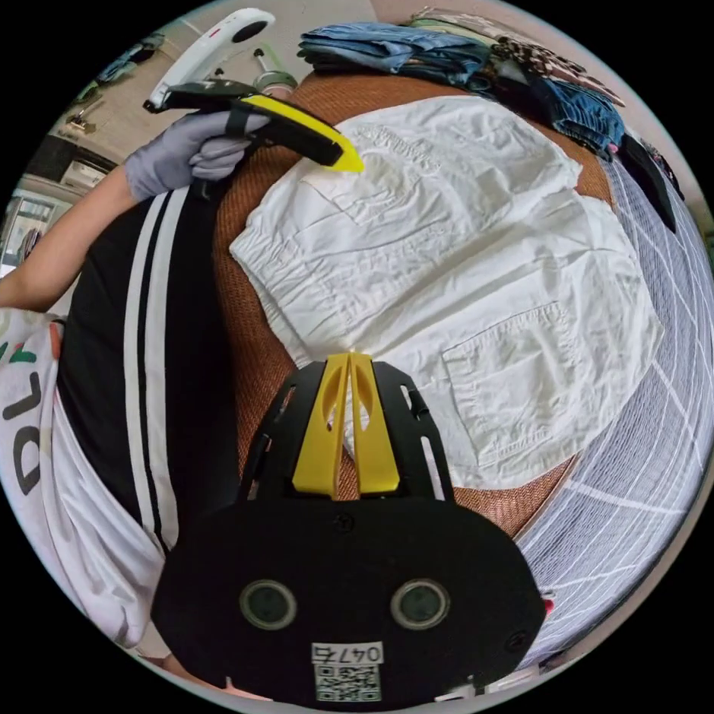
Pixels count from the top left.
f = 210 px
Query: Depth of point column 331, row 270 from the viewer? Answer in a sentence.
Result: In camera coordinates, point column 331, row 270 has a depth of 18.1 cm.
Query: Distance of point column 468, row 404 from the lens? Answer in a sentence.
Result: Point column 468, row 404 appears at a camera distance of 16.9 cm.
Query: Need the closer of point column 282, row 473 and point column 482, row 477 to the camera. Answer in a sentence.
Result: Measured from the camera, the closer of point column 282, row 473 and point column 482, row 477 is point column 282, row 473.
Query: Estimate how far from the lens point column 312, row 172 is. Answer in a sentence.
Result: Point column 312, row 172 lies at roughly 17.2 cm from the camera.
Query: i need the depth for point column 295, row 260
Tell me briefly.
Result: Point column 295, row 260 sits 18.5 cm from the camera.
Query: Can you estimate how far point column 252, row 417 is from point column 295, row 260? Answer in a sentence.
Result: The vector from point column 295, row 260 to point column 252, row 417 has a length of 16.8 cm.
Query: how far point column 468, row 404 from point column 482, row 477
Answer in a sentence.
Result: The estimated distance from point column 482, row 477 to point column 468, row 404 is 8.3 cm.
Query: Say the depth of point column 252, row 417. Answer in a sentence.
Result: The distance from the camera to point column 252, row 417 is 21.1 cm.
